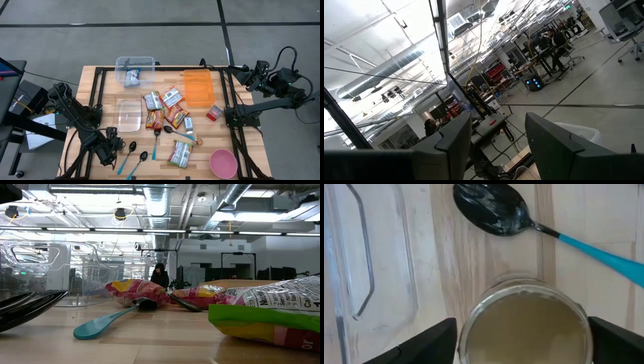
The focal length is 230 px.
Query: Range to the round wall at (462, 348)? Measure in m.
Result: It's about 0.096m away.
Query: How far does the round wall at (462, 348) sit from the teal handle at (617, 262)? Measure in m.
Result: Estimated: 0.165m.
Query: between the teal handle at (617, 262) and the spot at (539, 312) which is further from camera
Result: My answer is the teal handle at (617, 262).
